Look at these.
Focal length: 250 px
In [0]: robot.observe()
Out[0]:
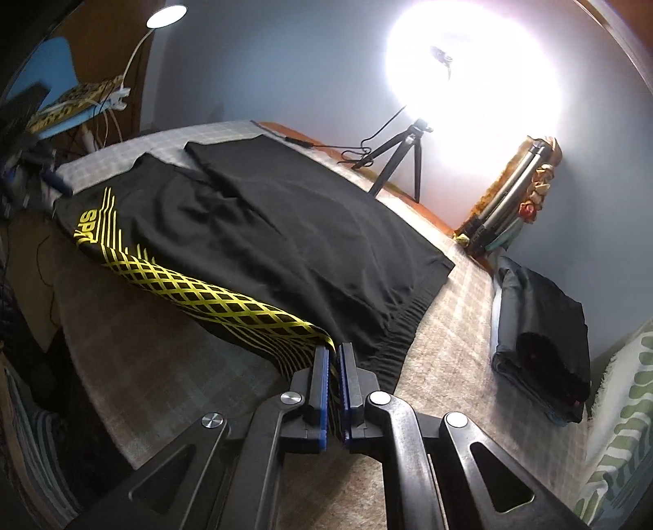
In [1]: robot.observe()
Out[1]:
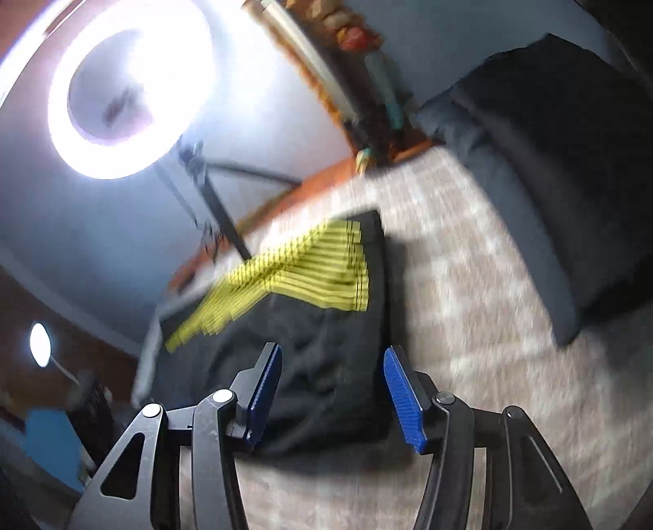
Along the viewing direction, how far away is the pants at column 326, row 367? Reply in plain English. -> Seen from the camera, the pants at column 326, row 367 lie at a depth of 160 mm.
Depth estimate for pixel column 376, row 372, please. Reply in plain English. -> The depth at pixel column 376, row 372 is 139 mm.
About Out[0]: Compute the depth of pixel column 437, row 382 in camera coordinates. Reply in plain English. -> In camera coordinates, pixel column 437, row 382 has a depth of 218 mm.
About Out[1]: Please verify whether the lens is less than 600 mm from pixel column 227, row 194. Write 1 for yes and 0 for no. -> 1
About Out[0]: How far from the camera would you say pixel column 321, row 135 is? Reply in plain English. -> The camera sees pixel column 321, row 135 at a depth of 588 mm.
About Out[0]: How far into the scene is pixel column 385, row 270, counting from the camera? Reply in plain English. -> Pixel column 385, row 270 lies at roughly 279 mm from the camera.
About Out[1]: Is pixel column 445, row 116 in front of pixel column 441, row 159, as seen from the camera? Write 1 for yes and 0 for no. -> 1
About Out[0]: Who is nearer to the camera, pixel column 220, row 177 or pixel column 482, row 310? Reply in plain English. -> Between pixel column 220, row 177 and pixel column 482, row 310, the one closer to the camera is pixel column 220, row 177.
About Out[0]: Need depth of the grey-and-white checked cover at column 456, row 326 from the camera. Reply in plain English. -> The grey-and-white checked cover at column 456, row 326 sits 285 mm from the camera.
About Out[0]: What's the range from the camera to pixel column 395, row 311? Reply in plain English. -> The estimated depth of pixel column 395, row 311 from the camera is 241 mm.
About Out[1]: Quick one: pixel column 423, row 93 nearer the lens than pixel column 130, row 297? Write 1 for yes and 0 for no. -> 1
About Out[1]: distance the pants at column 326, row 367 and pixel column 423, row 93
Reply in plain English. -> The distance from the pants at column 326, row 367 to pixel column 423, row 93 is 292 mm.
